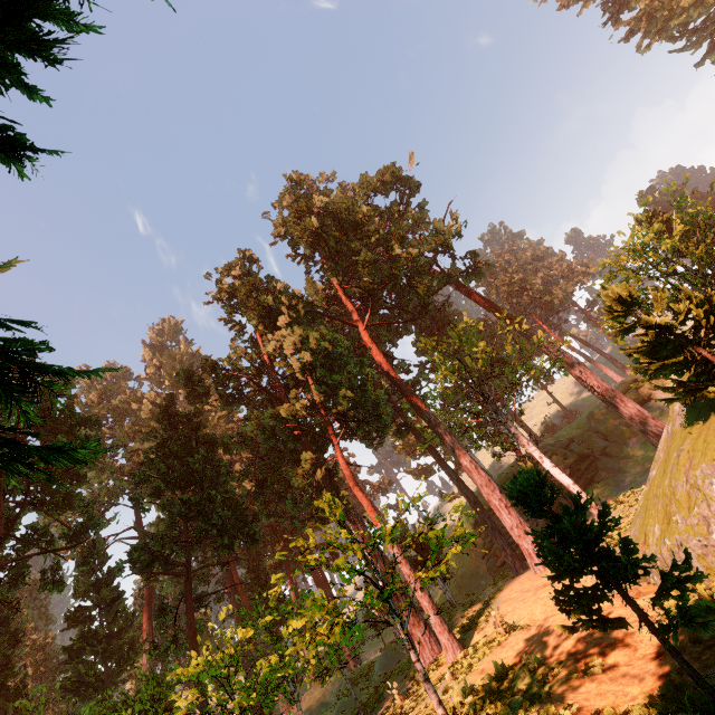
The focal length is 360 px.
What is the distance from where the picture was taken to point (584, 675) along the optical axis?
759 cm

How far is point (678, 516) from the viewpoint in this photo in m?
8.54

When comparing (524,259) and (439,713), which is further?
(524,259)

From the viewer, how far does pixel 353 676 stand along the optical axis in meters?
28.8

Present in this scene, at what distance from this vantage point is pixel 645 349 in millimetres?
9922

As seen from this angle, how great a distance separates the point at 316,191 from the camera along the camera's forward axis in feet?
182

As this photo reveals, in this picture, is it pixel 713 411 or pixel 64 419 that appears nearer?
pixel 713 411

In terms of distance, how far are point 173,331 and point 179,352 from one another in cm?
984

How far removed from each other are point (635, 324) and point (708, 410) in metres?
2.80

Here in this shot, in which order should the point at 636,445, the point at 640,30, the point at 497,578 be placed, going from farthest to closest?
the point at 640,30
the point at 636,445
the point at 497,578

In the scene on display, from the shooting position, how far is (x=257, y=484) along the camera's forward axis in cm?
2611

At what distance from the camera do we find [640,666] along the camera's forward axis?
694cm

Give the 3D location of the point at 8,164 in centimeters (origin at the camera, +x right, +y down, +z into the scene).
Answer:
(-422, -233, 432)

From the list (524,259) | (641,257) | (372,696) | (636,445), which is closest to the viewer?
(641,257)

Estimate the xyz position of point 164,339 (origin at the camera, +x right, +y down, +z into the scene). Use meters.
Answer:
(-36.93, -3.53, 68.50)

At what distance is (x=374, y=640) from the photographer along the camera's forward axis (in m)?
45.4

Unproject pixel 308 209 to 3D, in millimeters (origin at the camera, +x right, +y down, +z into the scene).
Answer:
(-4571, -13923, 33625)

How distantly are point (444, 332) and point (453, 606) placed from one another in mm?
26788

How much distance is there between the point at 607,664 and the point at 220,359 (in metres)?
26.7

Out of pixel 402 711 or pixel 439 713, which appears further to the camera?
pixel 402 711

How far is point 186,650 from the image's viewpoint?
52156 mm

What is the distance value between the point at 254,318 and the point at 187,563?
1698 cm

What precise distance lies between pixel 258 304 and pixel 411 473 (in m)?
39.7
